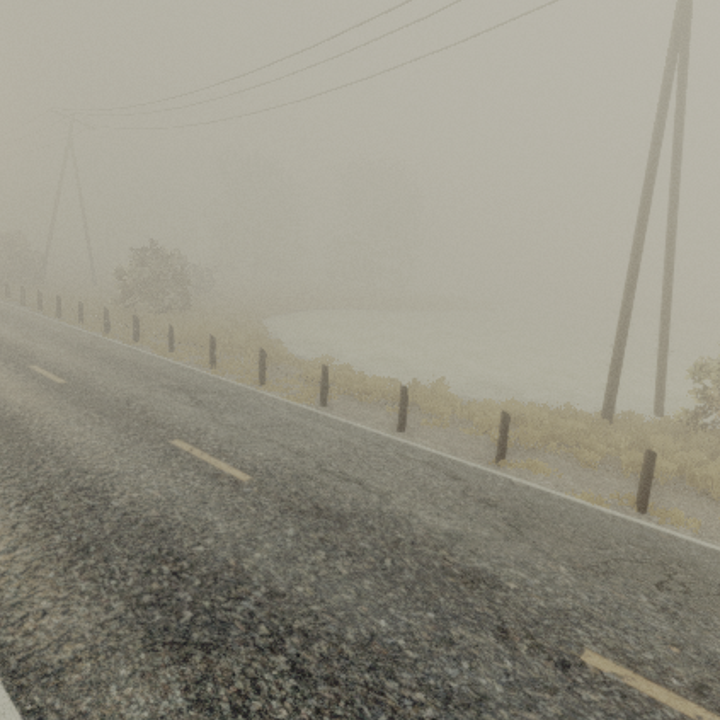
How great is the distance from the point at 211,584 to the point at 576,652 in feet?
11.8

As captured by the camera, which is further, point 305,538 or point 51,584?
point 305,538

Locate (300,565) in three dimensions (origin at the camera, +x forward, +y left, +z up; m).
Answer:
(5.99, 0.63, -2.27)

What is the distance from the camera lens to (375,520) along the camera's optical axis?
7123mm

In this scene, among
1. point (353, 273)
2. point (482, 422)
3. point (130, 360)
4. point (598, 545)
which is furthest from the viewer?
point (353, 273)

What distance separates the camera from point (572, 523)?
7.39 meters

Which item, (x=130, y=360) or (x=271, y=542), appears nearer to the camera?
(x=271, y=542)

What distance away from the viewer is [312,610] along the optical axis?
5246mm

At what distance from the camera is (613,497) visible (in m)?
8.80

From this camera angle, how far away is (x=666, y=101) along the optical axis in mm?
11947

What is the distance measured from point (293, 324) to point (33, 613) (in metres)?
27.6

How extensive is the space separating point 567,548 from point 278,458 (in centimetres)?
477

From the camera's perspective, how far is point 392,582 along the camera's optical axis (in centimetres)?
571

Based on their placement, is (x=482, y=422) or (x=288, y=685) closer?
(x=288, y=685)

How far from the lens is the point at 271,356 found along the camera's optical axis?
18864 mm

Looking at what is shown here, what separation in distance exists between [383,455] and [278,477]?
2.16 meters

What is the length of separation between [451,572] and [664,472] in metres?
5.83

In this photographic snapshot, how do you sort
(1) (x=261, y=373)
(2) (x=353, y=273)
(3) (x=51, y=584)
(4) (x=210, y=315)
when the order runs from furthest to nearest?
(2) (x=353, y=273)
(4) (x=210, y=315)
(1) (x=261, y=373)
(3) (x=51, y=584)

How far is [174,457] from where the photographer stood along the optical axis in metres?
9.01
